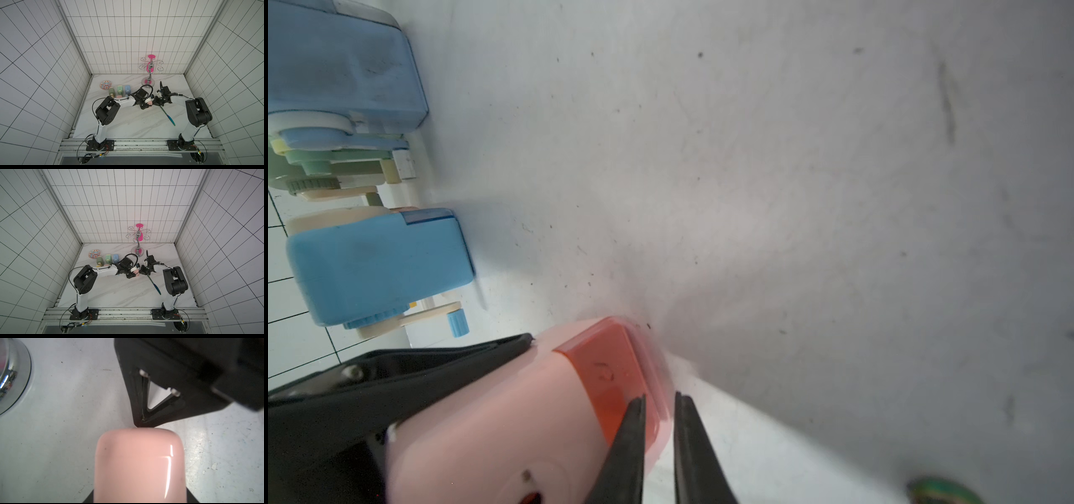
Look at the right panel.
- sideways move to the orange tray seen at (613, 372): 1.8 cm to the left.
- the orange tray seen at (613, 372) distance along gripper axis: 1.5 cm.
